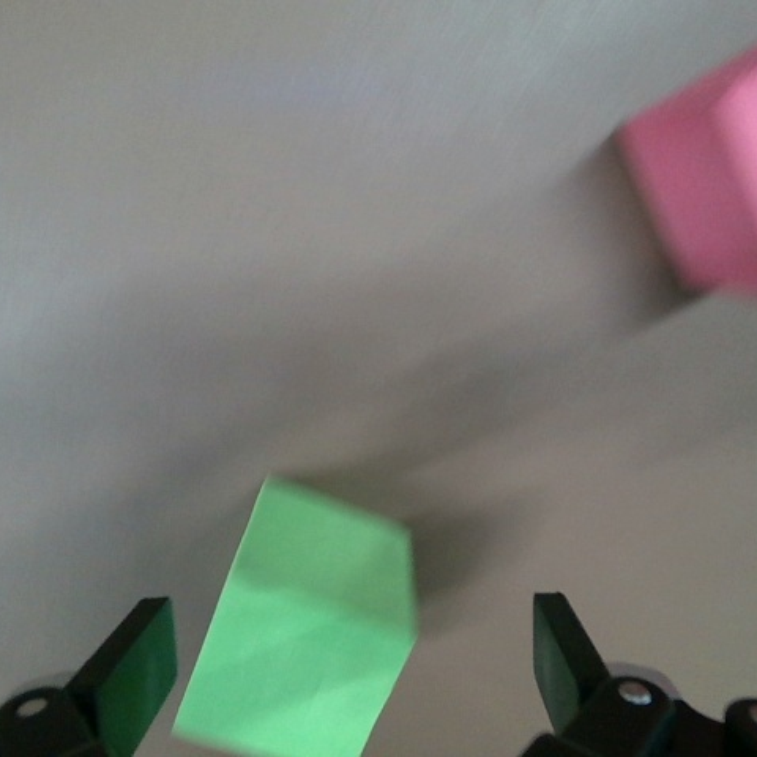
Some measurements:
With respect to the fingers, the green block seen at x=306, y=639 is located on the left.
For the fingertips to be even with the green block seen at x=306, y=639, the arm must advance 11 mm.
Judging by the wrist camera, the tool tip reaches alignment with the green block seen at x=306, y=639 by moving down.
